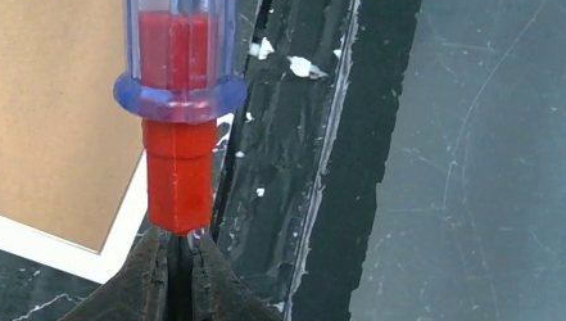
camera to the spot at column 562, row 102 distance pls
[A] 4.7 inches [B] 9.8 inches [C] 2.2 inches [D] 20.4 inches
D
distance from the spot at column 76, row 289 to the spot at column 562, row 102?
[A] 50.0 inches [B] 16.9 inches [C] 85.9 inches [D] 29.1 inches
B
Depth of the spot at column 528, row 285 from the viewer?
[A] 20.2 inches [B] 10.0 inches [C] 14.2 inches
A
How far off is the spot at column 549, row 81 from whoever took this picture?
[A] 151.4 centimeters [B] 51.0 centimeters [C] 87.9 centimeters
B
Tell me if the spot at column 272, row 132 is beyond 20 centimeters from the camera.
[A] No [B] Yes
B
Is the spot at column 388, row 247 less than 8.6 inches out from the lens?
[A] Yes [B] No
B
